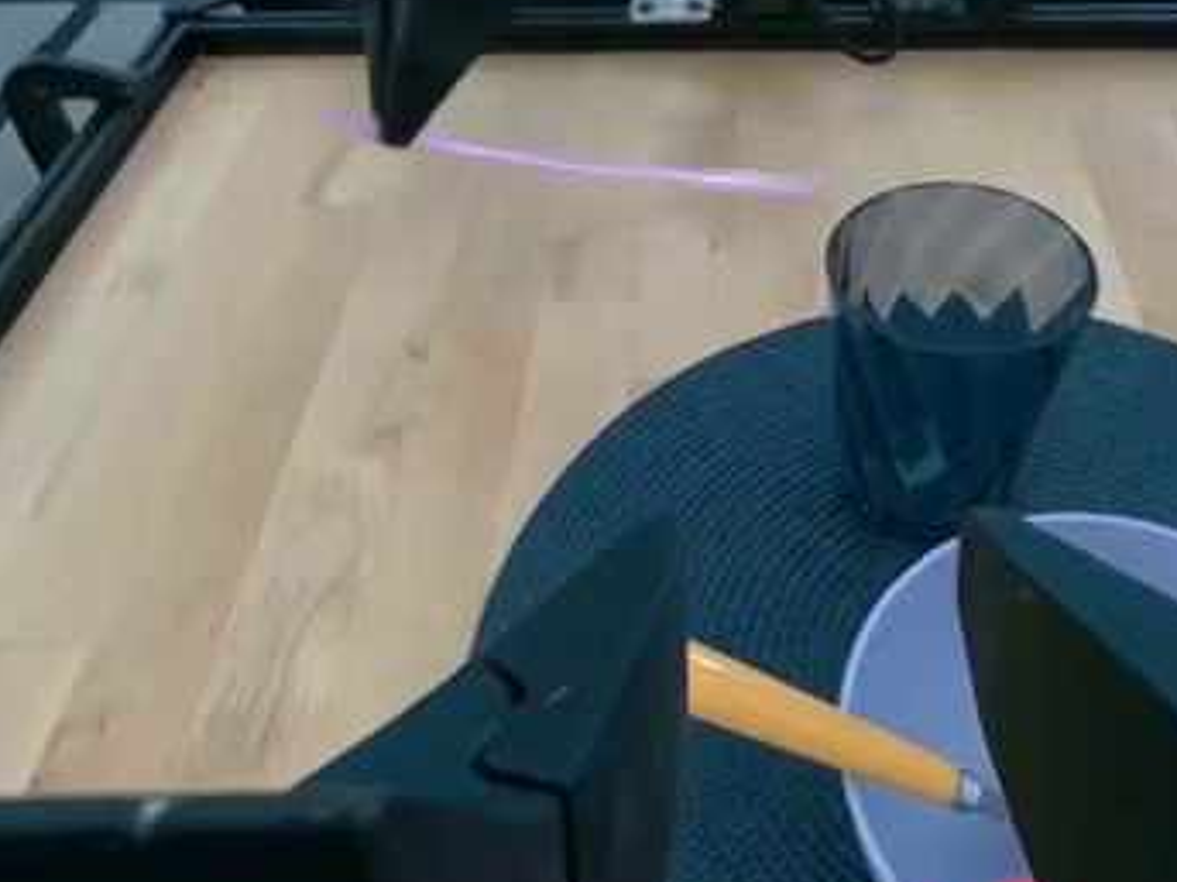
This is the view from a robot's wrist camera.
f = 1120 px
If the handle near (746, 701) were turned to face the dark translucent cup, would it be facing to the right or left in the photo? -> right
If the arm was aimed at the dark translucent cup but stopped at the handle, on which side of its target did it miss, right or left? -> left
